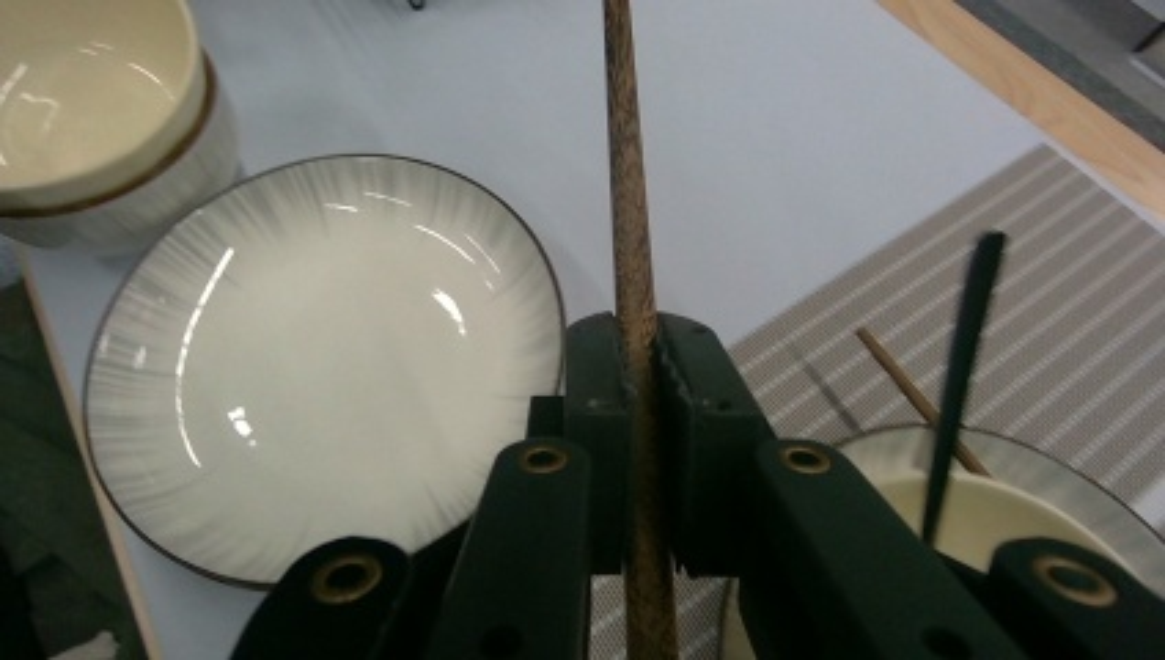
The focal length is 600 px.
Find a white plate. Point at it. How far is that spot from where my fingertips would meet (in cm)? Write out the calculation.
Where the fingertips would meet: at (627, 363), depth: about 11.2 cm
White plate: at (328, 347), depth: about 25.8 cm
Ahead = object depth - fingertip depth = 25.8 - 11.2 = 14.6 cm
Right of the fingertips: about -11.8 cm
Down from the fingertips: about 0.2 cm
Straight-line distance = sqrt(ahead^2 + right^2 + down^2) = sqrt(14.6^2 + (-11.8)^2 + 0.2^2) = 18.8 cm
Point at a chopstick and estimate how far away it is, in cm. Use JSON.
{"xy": [880, 353], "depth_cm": 27.8}
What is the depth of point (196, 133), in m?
0.24
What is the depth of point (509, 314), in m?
0.26
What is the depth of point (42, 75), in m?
0.27
